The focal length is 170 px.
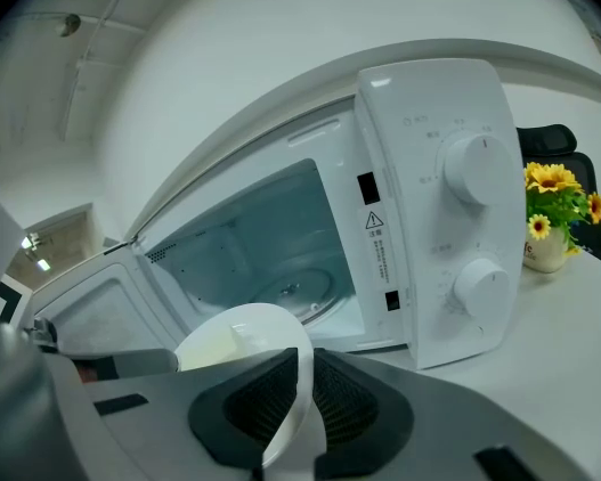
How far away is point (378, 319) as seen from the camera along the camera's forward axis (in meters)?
0.152

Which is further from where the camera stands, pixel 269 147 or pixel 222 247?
pixel 222 247

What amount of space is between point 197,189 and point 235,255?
30.4cm

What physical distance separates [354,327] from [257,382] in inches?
5.63

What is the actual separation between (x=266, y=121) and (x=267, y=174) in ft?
0.138

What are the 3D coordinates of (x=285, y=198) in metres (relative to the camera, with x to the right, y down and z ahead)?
(-0.035, -0.099, 0.405)

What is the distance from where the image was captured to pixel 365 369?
69 mm

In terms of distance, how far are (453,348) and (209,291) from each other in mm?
400

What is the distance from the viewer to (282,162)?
131 mm

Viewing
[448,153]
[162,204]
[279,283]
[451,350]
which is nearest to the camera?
[448,153]

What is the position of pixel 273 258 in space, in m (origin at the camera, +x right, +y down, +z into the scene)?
(-0.075, 0.048, 0.466)

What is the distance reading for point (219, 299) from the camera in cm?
34.0

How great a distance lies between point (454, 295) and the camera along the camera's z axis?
0.092 meters

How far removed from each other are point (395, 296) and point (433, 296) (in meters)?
0.044

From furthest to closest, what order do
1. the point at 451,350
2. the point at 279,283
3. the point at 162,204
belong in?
the point at 279,283, the point at 162,204, the point at 451,350

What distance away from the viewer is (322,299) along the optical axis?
0.255 m

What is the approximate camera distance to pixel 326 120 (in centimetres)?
11.3

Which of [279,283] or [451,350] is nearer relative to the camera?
[451,350]

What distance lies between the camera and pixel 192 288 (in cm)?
29.1

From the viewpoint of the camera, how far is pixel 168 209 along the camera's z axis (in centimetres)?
17.3

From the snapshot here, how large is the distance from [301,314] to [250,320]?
4.11 inches

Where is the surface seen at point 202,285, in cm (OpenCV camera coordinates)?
(-20.1, 8.8, 31.8)

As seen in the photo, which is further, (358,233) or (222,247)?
(222,247)
